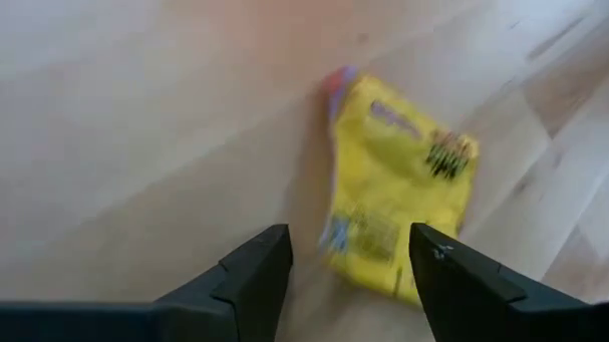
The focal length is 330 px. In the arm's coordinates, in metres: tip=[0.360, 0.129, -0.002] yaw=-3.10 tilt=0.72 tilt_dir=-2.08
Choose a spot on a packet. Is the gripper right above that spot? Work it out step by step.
Packet: pixel (398, 209)
Spot straight below the gripper: (350, 240)
Offset right in the picture ≈ 0.022 m
Offset up in the picture ≈ 0.012 m
Picture right, in the arm's axes = (cos(yaw), sin(yaw)) = (cos(-3.10), sin(-3.10)) = (-0.999, -0.042)
Picture up, in the arm's axes = (-sin(yaw), cos(yaw)) = (0.042, -0.999)
Move = offset right × picture right + offset up × picture up = 0.022 × (-0.999, -0.042) + 0.012 × (0.042, -0.999) = (-0.021, -0.013) m
Target = tip + move = (0.360, 0.129) + (-0.021, -0.013) = (0.339, 0.116) m
Distance to move = √((-0.021)² + (-0.013)²) = 0.025 m
Lined up (within 0.02 m)? 0.025 ≥ 0.02, so no
